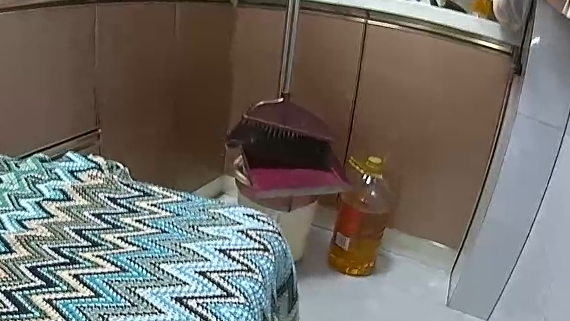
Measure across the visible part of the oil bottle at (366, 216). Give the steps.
True span: about 15.1 cm
Opposite edges: (338, 208), (387, 223)
Span in pixels = sqrt((387 - 338)^2 + (223 - 208)^2) = 51 px
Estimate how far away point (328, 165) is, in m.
1.12
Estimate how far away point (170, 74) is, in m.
1.10
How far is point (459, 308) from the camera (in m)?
1.07
